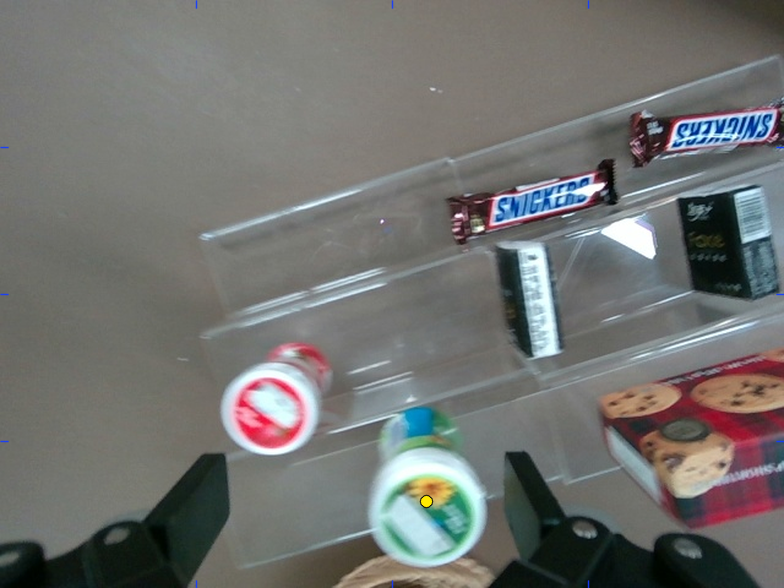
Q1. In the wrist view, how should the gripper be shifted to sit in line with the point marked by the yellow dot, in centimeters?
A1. right by 2.3 cm; down by 5.5 cm

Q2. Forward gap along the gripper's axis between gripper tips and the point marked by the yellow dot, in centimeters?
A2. roughly 6.5 cm

